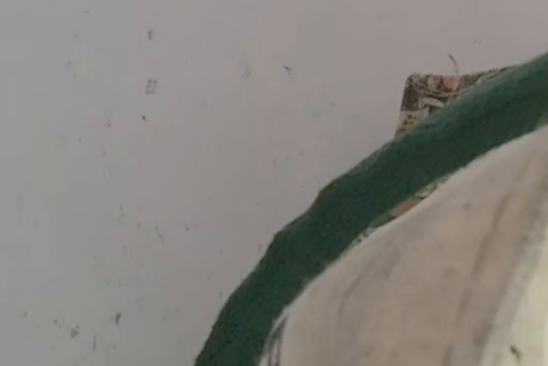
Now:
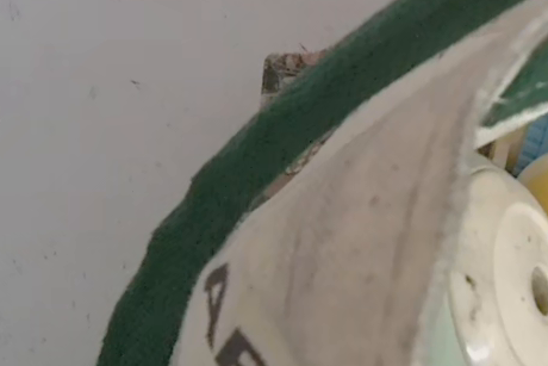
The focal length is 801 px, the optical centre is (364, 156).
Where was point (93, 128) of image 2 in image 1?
[247, 107]
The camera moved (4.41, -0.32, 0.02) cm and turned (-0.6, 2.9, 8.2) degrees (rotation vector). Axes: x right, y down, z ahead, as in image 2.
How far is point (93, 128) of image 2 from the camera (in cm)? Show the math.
In image 1: (247, 107)
Lens distortion: small
Corrected for the turn = (247, 107) rotated by (0.6, -2.9, -8.2) degrees = (199, 118)
Disparity in x = 199 - 93 = 106 px
Pixels from centre = 199 - 364 = -165 px
Depth = (focal length × move right - pixels from centre × move ahead) / disparity = (801 × 4.41 - (-165) × 0.02) / 106 = (3532.41 - (-3.3)) / 106 = 3535.71 / 106 = 33.4 cm
